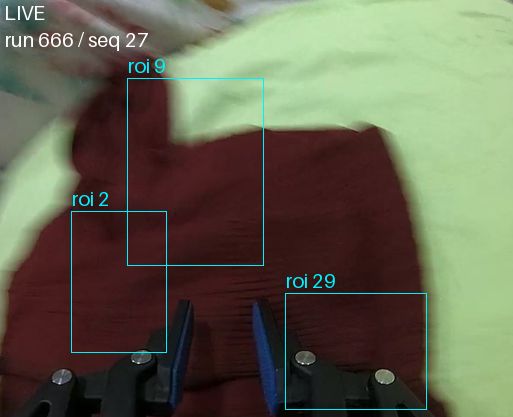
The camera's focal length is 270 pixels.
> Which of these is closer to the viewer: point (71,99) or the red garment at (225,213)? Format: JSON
{"answer": "red garment at (225,213)"}
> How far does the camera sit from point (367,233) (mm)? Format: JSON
{"answer_mm": 118}
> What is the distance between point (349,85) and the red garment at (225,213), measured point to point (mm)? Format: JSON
{"answer_mm": 154}
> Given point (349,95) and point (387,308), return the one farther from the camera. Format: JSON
{"answer": "point (349,95)"}
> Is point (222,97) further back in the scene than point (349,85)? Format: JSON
{"answer": true}
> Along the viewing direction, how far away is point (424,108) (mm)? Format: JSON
{"answer_mm": 161}
